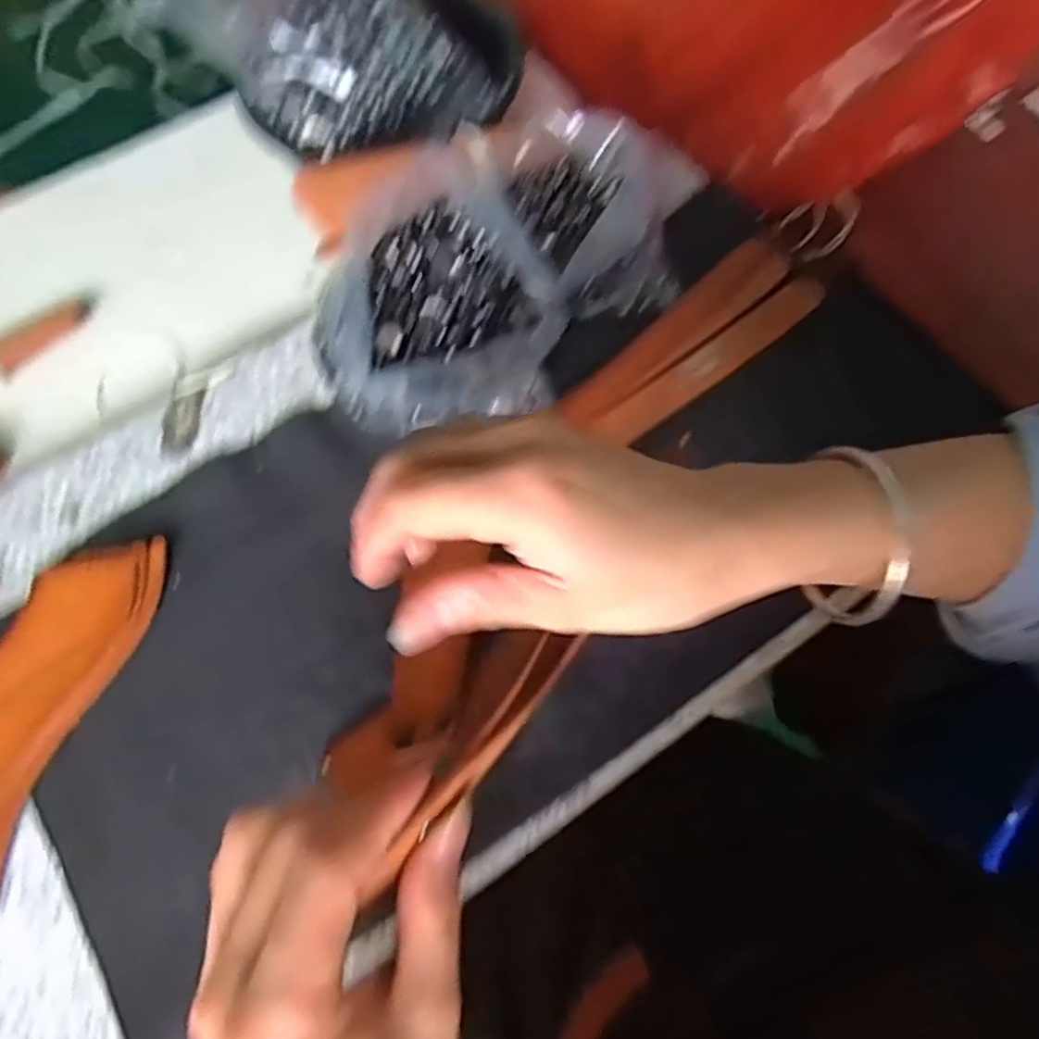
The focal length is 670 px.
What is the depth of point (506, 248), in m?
0.314
